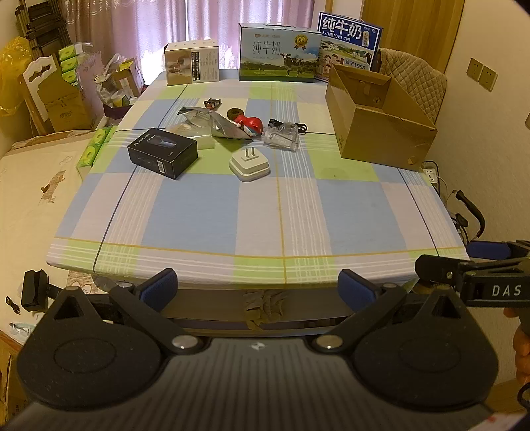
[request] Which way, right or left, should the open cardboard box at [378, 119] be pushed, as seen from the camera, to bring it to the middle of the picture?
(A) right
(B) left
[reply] (B) left
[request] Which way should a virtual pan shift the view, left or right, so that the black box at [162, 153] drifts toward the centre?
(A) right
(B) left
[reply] (B) left
